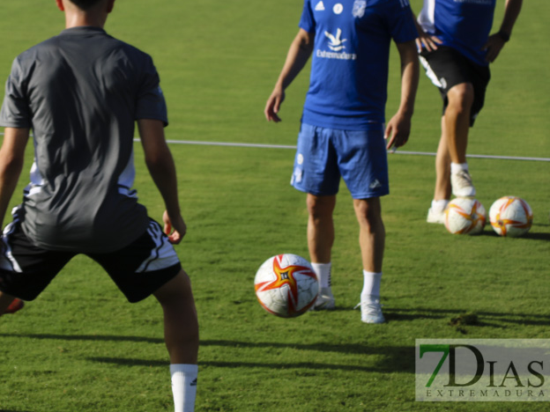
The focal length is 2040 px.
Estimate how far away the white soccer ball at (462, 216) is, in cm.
1574.2
